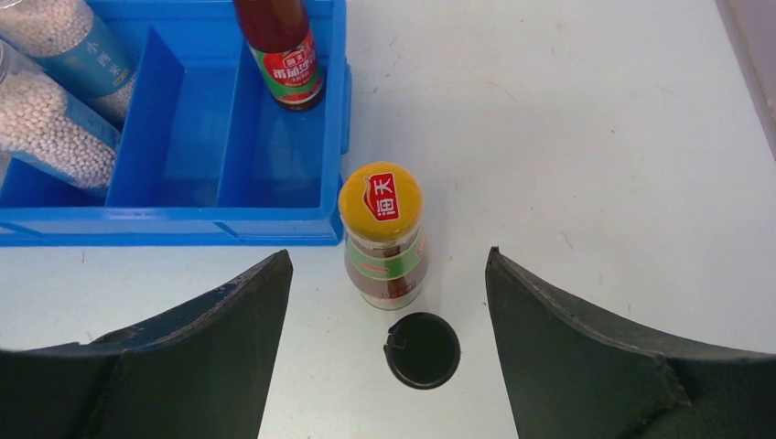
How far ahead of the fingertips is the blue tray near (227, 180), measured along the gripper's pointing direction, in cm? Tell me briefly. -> The blue tray near (227, 180) is 13.1 cm ahead.
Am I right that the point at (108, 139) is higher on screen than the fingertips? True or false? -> True.
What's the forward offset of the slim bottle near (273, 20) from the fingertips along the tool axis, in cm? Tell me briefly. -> Roughly 19.8 cm ahead of the tips.
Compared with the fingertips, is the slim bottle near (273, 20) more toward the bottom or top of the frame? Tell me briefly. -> The slim bottle near (273, 20) is closer to the top edge than the fingertips.
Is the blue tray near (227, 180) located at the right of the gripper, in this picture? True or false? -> false
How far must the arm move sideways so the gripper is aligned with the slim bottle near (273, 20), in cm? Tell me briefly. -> Around 8.0 cm to the left.
